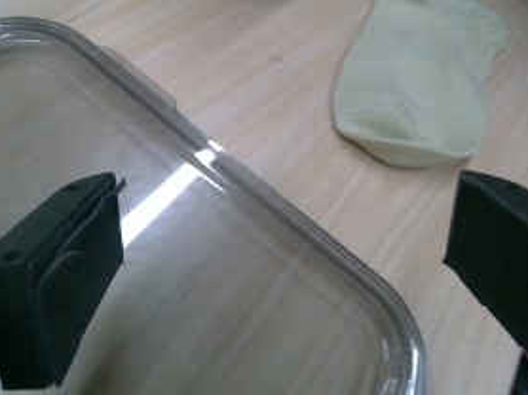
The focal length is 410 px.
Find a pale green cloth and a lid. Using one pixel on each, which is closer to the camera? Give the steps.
Pale green cloth: pixel (411, 112), depth: about 20.4 cm
Lid: pixel (245, 310), depth: about 13.1 cm
Depths: 13.1 < 20.4
Answer: lid
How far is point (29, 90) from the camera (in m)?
0.154
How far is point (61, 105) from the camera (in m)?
0.154
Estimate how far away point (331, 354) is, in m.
0.130
